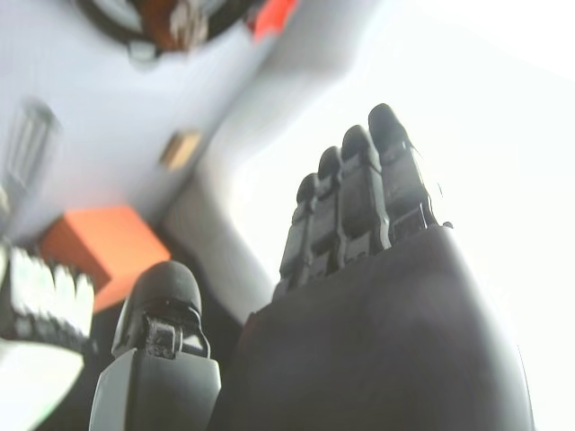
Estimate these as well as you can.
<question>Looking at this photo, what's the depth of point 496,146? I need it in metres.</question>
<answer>About 0.341 m.</answer>
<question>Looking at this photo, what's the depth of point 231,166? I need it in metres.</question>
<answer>About 0.463 m.</answer>
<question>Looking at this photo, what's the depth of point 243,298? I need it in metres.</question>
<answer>About 0.569 m.</answer>
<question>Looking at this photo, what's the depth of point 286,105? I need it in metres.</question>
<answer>About 0.397 m.</answer>
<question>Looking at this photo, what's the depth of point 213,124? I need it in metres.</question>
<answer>About 0.418 m.</answer>
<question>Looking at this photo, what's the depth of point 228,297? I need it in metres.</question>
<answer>About 0.582 m.</answer>
